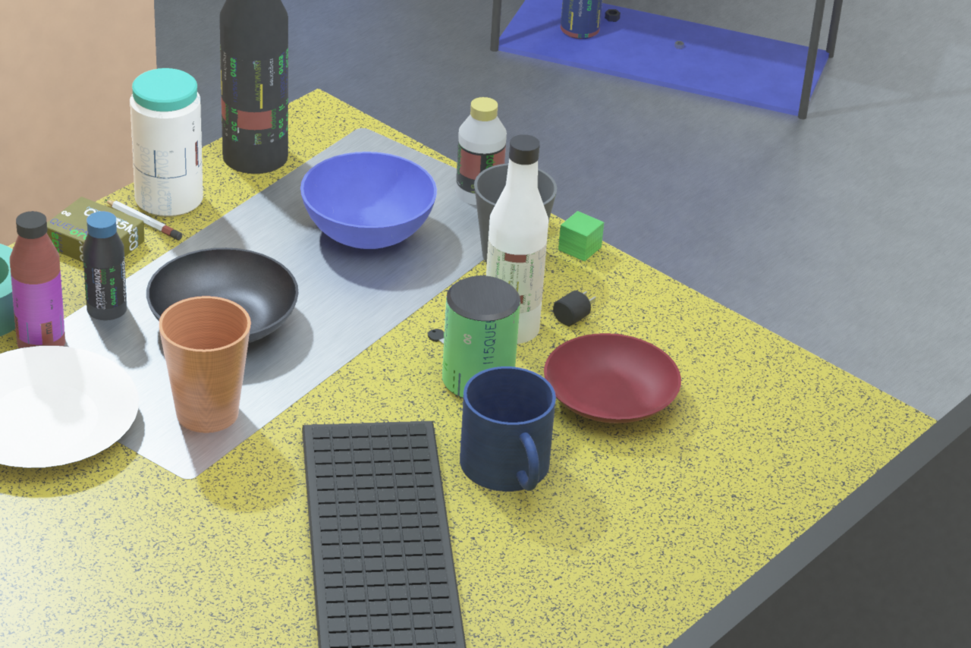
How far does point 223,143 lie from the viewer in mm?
2617

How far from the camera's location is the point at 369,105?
412.2 centimetres

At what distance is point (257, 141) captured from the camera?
258.7 centimetres

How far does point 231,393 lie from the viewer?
7.287 ft

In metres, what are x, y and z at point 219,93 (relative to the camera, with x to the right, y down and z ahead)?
(-0.483, -0.418, 4.126)

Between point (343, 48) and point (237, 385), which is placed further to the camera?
point (343, 48)

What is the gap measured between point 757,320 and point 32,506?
5.756 ft

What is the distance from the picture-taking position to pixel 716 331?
2.42 meters

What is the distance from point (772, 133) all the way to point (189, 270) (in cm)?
191.5

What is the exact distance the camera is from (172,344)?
2.17 m

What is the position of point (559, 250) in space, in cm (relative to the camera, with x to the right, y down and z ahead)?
(8.2, -8.2, 252.2)

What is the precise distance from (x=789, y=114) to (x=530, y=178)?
1.98 m

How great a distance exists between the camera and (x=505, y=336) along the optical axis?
2260 millimetres

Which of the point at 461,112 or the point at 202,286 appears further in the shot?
the point at 461,112

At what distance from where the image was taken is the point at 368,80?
418.9 centimetres

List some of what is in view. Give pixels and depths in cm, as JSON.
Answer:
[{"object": "bottle", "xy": [36, 284], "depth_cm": 227.1}, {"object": "pencil", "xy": [146, 220], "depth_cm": 251.5}]

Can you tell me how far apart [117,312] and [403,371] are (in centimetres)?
30.9

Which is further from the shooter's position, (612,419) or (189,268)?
(189,268)
